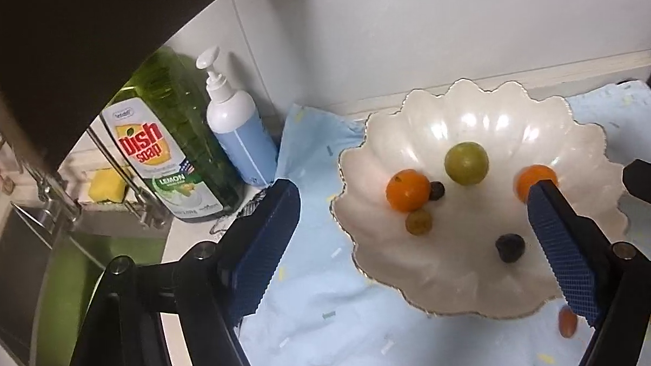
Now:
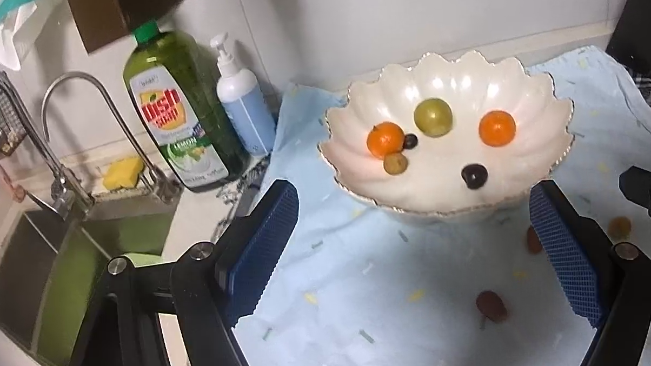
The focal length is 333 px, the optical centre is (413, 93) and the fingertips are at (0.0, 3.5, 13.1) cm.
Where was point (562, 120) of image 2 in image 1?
[614, 191]
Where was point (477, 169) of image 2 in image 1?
[514, 240]
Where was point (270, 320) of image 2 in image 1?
out of view
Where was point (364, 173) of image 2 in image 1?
[381, 233]
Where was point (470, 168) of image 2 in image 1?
[506, 239]
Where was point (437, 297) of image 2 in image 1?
out of view
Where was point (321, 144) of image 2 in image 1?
[332, 201]
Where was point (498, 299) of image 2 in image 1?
out of view
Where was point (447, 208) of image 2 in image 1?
[476, 286]
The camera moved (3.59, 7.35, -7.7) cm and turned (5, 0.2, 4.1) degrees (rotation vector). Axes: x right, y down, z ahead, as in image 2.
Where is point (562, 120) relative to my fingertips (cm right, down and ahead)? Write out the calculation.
Same point in image 1: (614, 191)
Lens distortion: too large to triangulate
Estimated depth ≈ 34.0 cm
Right of the camera ≈ 16.4 cm
Down from the camera ≈ 3.0 cm
Offset = (right, down, depth) - fingertips = (16.4, 3.0, 34.0) - (0.0, 3.5, 13.1) = (16.4, -0.5, 20.9) cm
Between the fingers? no
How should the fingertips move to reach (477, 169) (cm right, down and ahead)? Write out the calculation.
Same point in image 1: (514, 240)
Lens distortion: too large to triangulate
Estimated depth ≈ 34.1 cm
Right of the camera ≈ 6.8 cm
Down from the camera ≈ 8.0 cm
Offset = (right, down, depth) - fingertips = (6.8, 8.0, 34.1) - (0.0, 3.5, 13.1) = (6.8, 4.5, 21.0) cm
Between the fingers? no
